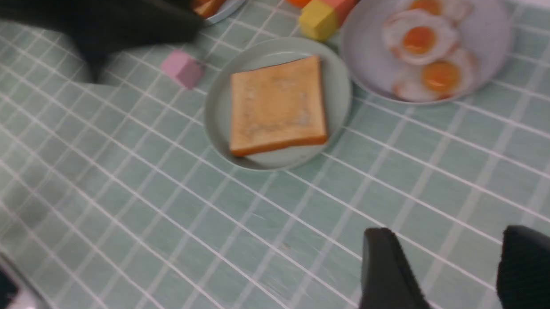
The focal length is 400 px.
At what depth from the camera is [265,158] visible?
1.587 ft

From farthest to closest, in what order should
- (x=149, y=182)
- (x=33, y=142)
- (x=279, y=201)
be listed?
(x=33, y=142) → (x=149, y=182) → (x=279, y=201)

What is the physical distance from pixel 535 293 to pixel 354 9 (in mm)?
485

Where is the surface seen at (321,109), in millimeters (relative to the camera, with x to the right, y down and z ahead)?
(54, -53, 467)

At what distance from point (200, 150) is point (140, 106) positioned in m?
0.134

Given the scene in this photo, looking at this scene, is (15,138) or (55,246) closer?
(55,246)

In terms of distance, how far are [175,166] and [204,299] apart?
6.93 inches

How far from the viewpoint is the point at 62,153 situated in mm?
597

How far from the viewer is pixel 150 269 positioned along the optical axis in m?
0.472

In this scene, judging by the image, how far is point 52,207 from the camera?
559 mm

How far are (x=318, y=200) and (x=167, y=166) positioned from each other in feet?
0.684

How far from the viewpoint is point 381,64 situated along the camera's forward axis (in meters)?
0.492

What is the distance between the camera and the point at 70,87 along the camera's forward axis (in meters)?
0.656

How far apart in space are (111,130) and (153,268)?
0.224m

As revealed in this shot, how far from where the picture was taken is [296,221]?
1.446ft

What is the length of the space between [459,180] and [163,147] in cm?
36.6

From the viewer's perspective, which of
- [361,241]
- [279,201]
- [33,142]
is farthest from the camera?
[33,142]

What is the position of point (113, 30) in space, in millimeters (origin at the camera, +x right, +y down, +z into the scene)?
(-92, -71, 236)

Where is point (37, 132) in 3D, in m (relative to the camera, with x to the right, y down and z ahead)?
(-0.365, -0.033, 0.633)

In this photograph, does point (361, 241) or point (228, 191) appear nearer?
point (361, 241)

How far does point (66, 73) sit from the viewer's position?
2.218 ft

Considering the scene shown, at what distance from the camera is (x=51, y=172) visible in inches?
23.14

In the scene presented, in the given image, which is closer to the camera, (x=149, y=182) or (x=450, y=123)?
(x=450, y=123)
